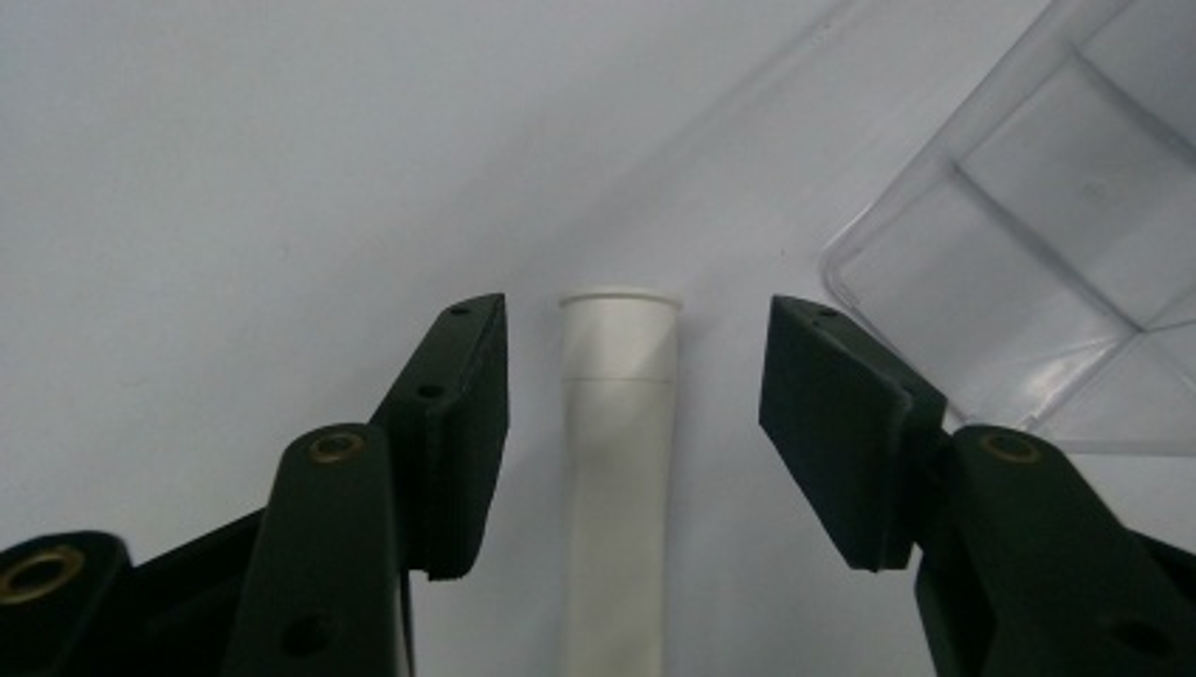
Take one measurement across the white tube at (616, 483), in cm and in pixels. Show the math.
Real size ≈ 1.9 cm
Opposite edges: (568, 483), (667, 483)
Size in pixels = 667 - 568 = 99 px
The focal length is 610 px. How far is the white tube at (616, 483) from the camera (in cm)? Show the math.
Distance = focal length × real size / size in pixels = 610 × 1.9 / 99 = 11.7 cm
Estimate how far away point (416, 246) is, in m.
0.154
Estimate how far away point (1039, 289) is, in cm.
13.8
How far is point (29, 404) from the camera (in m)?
0.156
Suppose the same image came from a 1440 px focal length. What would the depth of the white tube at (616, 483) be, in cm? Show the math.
Distance = focal length × real size / size in pixels = 1440 × 1.9 / 99 = 27.6 cm
